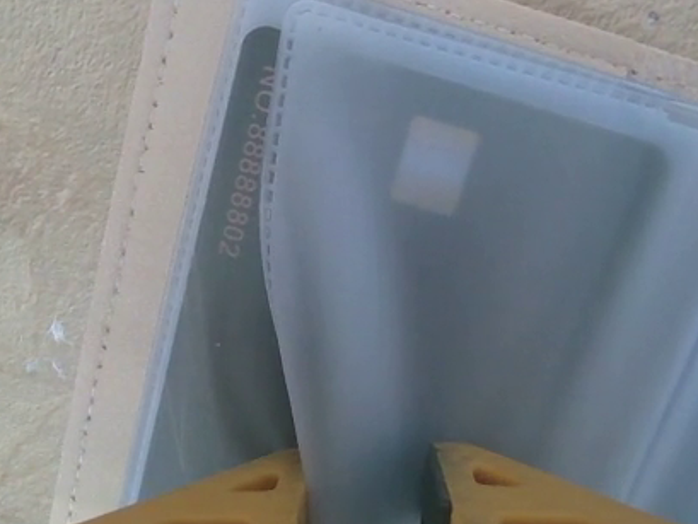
Question: From this vantage point, how far off is the tan card holder at (154, 171)? Roughly is fine. Write numbers in words.
Answer: Ten centimetres

Question: From this vantage point, how far off is point (337, 93)? Roughly is fine. Write numbers in words.
Answer: Eight centimetres

Question: From this vantage point, how far off is point (540, 161)? Roughly is fine. Write numbers in words.
Answer: Eight centimetres

Question: From this vantage point, how far off is point (168, 289)? Roughly is fine. Write numbers in words.
Answer: Ten centimetres

